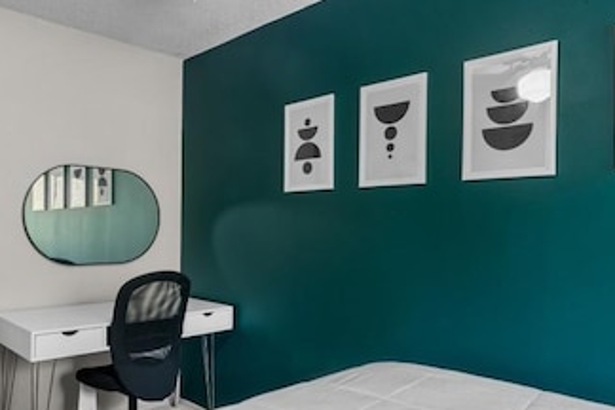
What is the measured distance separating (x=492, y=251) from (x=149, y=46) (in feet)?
8.11

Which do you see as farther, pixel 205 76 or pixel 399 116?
pixel 205 76

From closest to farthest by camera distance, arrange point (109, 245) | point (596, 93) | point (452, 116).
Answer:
point (596, 93) < point (452, 116) < point (109, 245)

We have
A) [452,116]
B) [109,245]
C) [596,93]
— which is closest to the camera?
[596,93]

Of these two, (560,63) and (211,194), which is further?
(211,194)

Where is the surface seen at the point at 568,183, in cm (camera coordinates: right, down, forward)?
(92, -7, 196)

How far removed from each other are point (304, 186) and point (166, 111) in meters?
1.30

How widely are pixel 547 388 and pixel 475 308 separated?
377 mm

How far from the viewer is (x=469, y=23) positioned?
225cm

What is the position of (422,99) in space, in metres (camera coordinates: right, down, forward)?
(0.49, -0.46, 2.35)

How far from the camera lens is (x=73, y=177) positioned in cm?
289

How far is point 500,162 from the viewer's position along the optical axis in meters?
2.12

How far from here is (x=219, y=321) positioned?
2.95m

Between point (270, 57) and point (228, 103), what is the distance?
0.42 metres

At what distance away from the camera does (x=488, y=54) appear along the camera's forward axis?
218cm

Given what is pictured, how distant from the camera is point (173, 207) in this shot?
345 cm

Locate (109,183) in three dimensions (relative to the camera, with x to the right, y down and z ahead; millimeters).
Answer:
(-1288, -138, 3067)

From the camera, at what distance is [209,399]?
3.11m

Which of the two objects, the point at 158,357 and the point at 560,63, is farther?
the point at 158,357

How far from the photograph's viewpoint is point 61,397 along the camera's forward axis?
275 cm

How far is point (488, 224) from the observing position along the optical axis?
7.02 feet

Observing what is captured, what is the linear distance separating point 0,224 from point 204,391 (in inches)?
64.7

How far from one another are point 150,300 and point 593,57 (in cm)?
205
